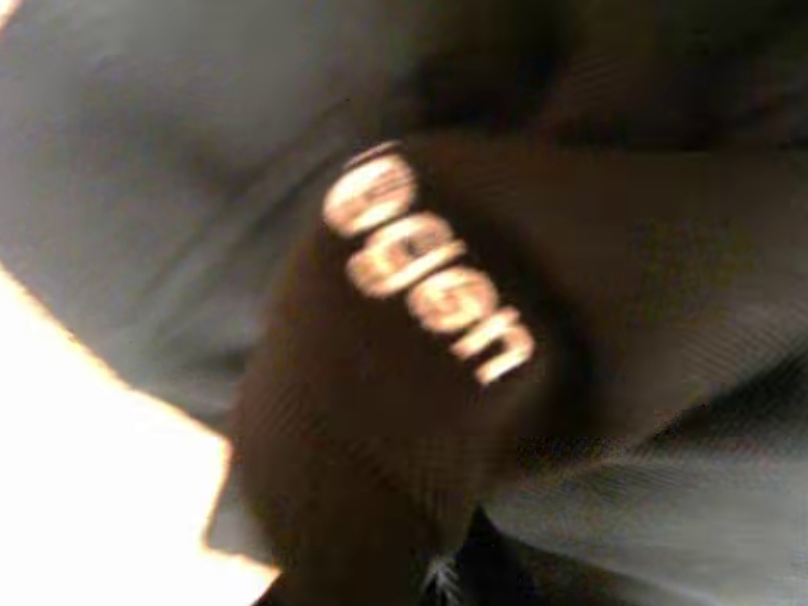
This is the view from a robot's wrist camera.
What lateral offset do the fingertips have to make up to be aligned with the white logo seen at (410, 253)? In mm, please. Roughly is fine.
1 millimetre right
How much higher or lower than the tool line is the white logo seen at (410, 253), as seen by the wrist camera?
[a] 38 millimetres down
[b] 38 millimetres up
[b] 38 millimetres up
how much further forward from the fingertips to the white logo seen at (410, 253)
[a] 34 millimetres
[b] 22 millimetres
[c] 52 millimetres
[b] 22 millimetres
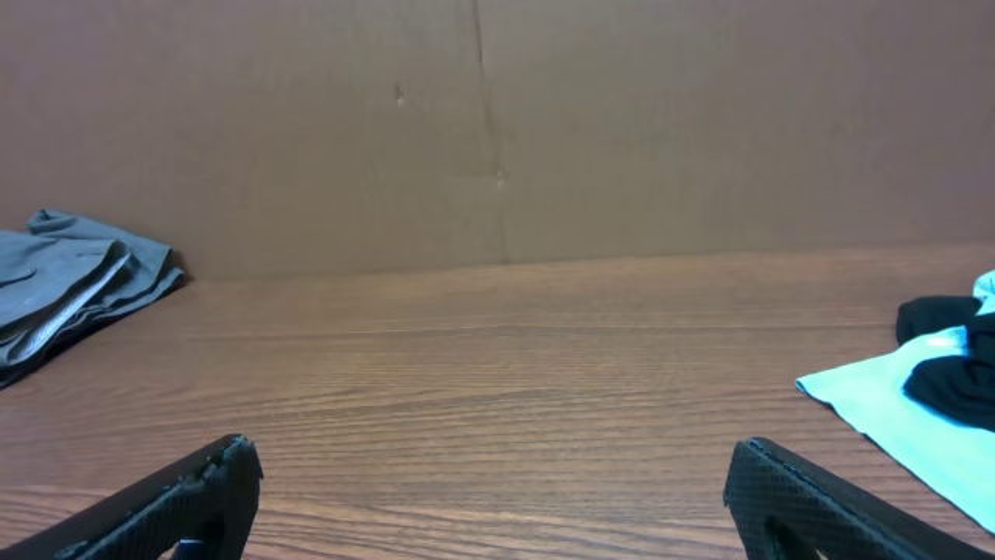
What lateral offset do the fingertips have to make up to be aligned with the blue garment seen at (944, 450)?
[a] 268 millimetres left
[b] 268 millimetres right
[b] 268 millimetres right
how much further forward from the fingertips to the blue garment seen at (944, 450)
[a] 159 millimetres
[b] 17 millimetres
[c] 36 millimetres
[d] 76 millimetres
[a] 159 millimetres
